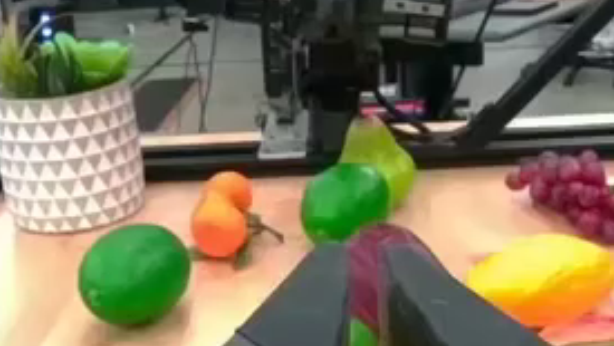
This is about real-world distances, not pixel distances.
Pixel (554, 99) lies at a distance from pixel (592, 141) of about 138.9 inches.
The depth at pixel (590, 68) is 186.4 inches.
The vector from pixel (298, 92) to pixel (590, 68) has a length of 173.9 inches.
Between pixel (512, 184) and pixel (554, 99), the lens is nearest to pixel (512, 184).
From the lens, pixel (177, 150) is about 32.1 inches away.
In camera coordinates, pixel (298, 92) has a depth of 30.5 inches.
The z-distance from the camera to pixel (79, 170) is 24.9 inches.
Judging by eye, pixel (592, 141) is 30.0 inches from the camera.
